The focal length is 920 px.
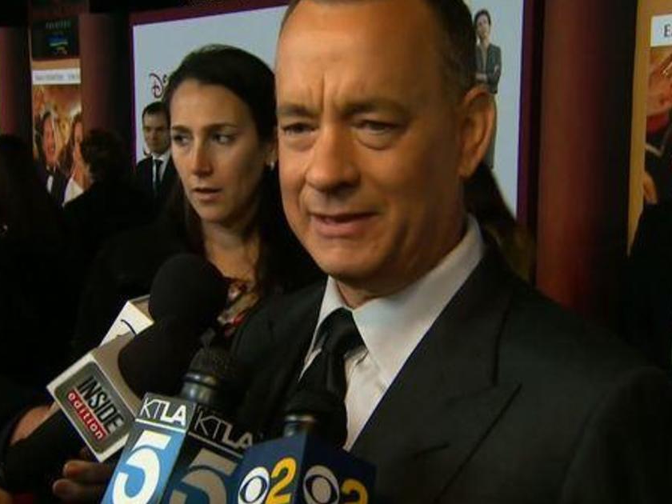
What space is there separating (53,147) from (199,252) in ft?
4.00

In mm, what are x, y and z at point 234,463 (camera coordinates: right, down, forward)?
(-86, 180, 783)

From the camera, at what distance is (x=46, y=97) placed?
2.84 metres

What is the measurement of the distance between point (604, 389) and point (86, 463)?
0.57 meters

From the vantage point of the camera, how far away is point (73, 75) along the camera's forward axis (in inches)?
105

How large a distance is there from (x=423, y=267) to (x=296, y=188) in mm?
154

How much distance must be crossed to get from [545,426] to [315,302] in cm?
41

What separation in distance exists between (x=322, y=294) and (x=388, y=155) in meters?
0.33

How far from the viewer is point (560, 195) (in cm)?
170

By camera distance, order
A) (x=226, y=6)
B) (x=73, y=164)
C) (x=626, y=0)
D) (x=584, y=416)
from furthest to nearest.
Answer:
(x=73, y=164) > (x=226, y=6) > (x=626, y=0) > (x=584, y=416)

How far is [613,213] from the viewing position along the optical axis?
5.38 feet

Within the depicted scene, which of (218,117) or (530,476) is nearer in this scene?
(530,476)

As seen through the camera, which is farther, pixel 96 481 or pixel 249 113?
pixel 249 113

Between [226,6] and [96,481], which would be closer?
[96,481]

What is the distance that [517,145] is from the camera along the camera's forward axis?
1.73 metres

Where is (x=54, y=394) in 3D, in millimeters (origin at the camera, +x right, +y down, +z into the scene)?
(-323, 163, 1055)

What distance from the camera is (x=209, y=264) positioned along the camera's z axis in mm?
1203

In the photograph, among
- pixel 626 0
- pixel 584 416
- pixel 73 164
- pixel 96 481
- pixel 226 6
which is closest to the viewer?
pixel 584 416

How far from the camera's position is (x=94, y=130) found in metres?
2.59

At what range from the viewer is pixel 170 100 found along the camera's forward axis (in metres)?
1.78

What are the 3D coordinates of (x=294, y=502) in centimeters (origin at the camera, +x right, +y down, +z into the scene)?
(-3, 18, 68)

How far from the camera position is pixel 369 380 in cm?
97

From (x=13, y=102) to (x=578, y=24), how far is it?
2.05 metres
